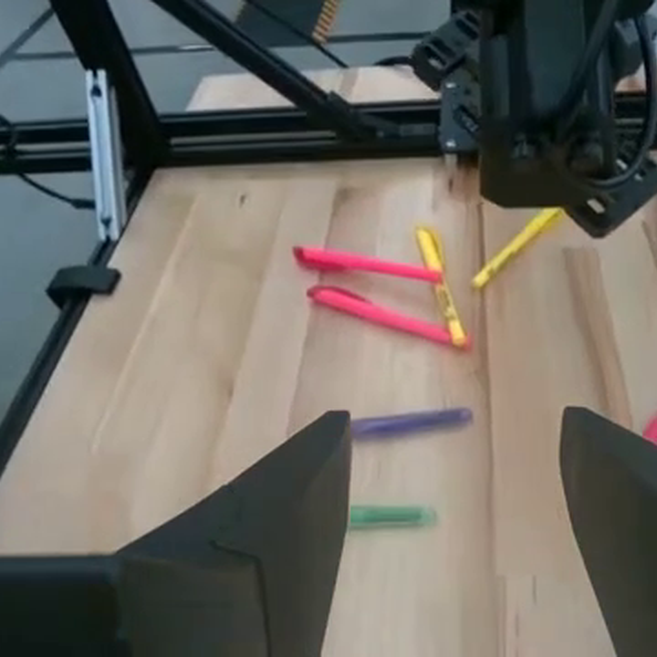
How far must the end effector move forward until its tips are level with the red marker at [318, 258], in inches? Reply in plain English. The approach-axis offset between the TCP and the red marker at [318, 258] is 15.3 inches.
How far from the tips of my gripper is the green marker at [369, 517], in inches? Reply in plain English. The distance separating the green marker at [369, 517] from the fingertips is 10.7 inches.
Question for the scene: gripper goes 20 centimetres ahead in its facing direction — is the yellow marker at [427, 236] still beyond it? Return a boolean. true
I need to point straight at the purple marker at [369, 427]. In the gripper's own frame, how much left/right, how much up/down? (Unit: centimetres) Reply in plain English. The sideways and vertical offset from the gripper's axis to the purple marker at [369, 427] is 3.3 centimetres to the left and 14.4 centimetres down.
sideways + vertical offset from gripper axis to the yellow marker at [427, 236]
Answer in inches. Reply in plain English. Aligning the claw with the yellow marker at [427, 236] in the tool frame takes 0.4 inches to the right and 1.8 inches down.
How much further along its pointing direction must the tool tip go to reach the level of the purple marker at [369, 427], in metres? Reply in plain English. Measured along the approach axis, the fingertips are short of the purple marker at [369, 427] by 0.253 metres.
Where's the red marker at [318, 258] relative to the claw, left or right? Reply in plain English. To grasp the red marker at [318, 258], the jaws have to slide left.
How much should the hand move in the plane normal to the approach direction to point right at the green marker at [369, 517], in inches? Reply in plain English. The alignment correction needed for the green marker at [369, 517] in the gripper frame is 1.2 inches to the left and 7.0 inches down.
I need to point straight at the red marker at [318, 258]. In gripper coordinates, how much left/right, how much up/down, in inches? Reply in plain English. Aligning the claw with the red marker at [318, 258] in gripper coordinates takes 3.2 inches to the left and 2.4 inches down.
